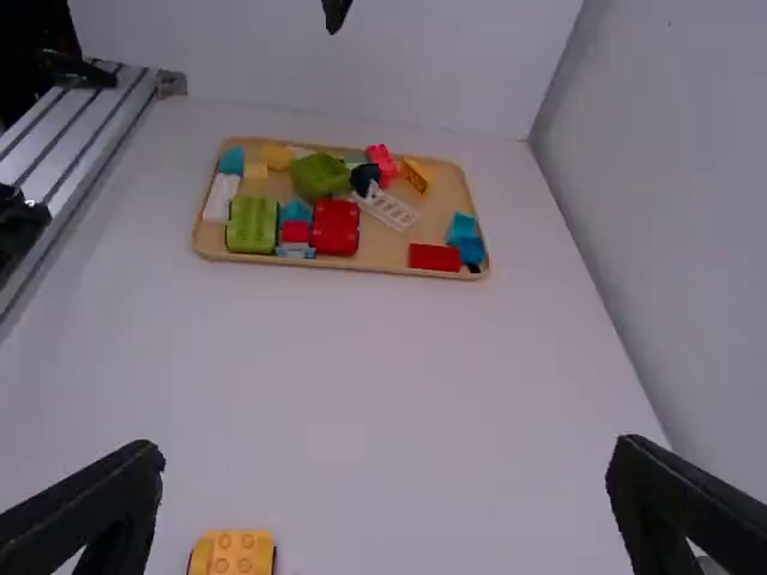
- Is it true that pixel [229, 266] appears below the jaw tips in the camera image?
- No.
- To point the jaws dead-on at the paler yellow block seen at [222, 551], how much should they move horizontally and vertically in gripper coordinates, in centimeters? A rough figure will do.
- 12 centimeters to the left / 24 centimeters down.
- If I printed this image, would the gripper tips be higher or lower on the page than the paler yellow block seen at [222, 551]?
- Higher.
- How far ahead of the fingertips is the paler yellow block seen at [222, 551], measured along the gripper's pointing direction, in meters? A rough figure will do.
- 0.15 meters.
